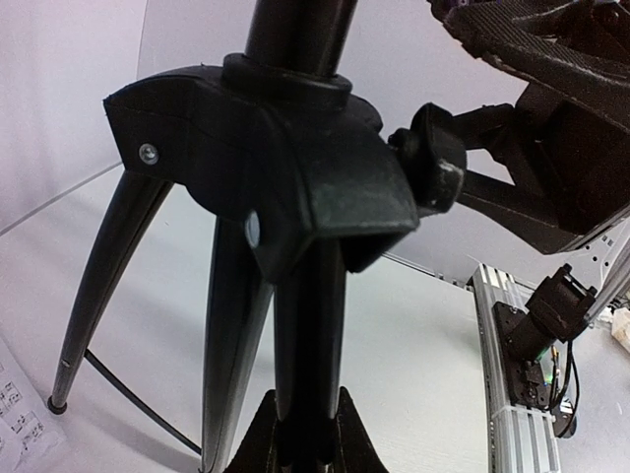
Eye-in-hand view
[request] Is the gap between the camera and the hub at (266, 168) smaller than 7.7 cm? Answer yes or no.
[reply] Yes.
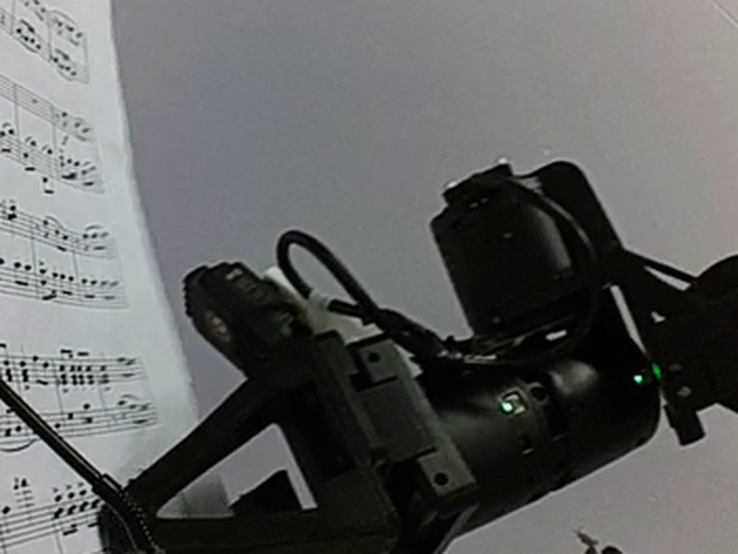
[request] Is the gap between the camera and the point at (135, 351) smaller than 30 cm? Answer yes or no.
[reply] Yes.
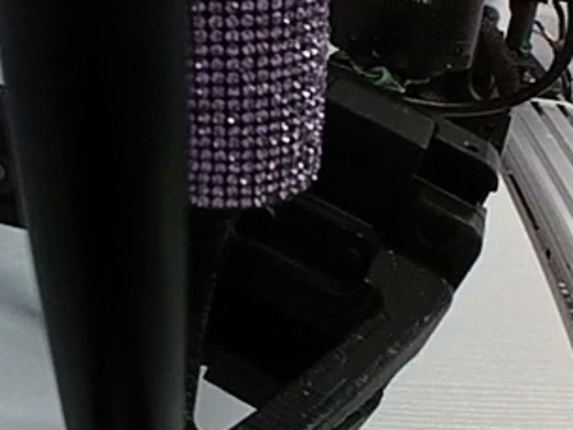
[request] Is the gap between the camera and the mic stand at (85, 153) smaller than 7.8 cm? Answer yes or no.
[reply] Yes.
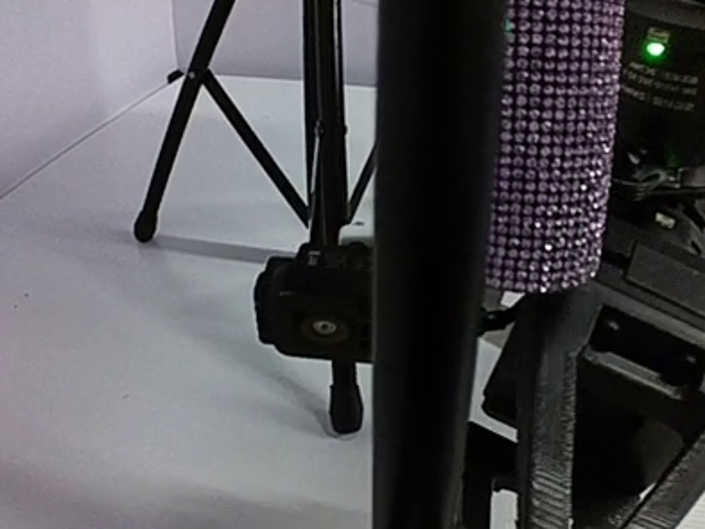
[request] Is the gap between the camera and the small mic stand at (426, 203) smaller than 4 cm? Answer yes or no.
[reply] No.
